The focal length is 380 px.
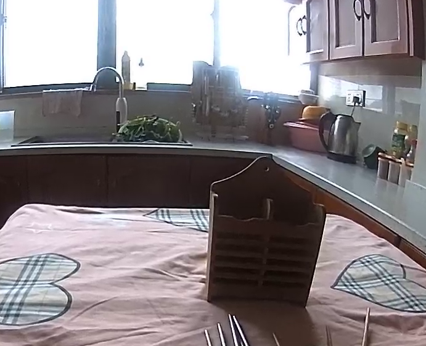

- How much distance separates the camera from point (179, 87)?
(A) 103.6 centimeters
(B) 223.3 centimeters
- B
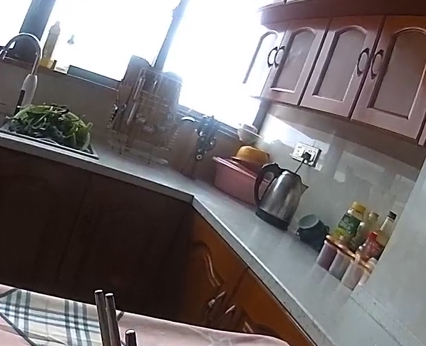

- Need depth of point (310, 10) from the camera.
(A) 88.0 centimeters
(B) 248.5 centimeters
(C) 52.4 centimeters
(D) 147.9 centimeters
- D
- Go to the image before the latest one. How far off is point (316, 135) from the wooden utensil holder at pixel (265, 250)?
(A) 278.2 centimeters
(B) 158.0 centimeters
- B
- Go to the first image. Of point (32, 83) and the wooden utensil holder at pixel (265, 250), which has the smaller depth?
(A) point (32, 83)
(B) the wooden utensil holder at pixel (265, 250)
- B
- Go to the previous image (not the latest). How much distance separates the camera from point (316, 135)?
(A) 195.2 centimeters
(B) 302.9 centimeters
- A
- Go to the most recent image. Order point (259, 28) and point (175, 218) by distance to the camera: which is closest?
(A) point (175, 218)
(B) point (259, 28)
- A
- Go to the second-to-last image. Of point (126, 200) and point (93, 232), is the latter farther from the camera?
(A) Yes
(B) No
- B
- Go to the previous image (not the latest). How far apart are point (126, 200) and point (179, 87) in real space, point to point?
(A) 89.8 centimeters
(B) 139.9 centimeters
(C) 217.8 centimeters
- A
